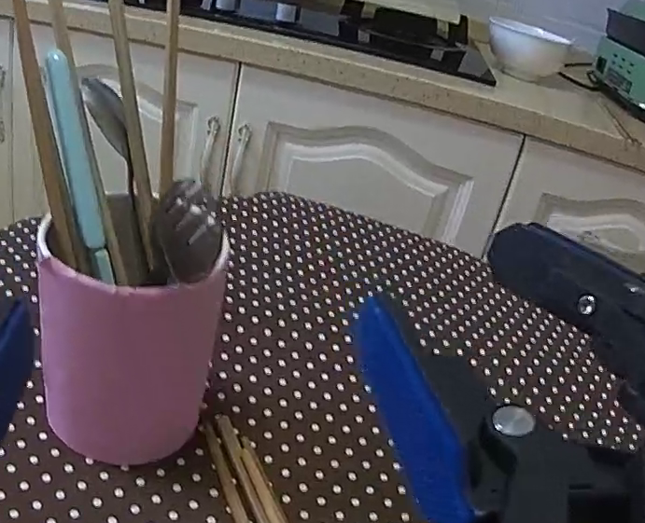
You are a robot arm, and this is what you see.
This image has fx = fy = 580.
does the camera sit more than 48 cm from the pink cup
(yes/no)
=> no
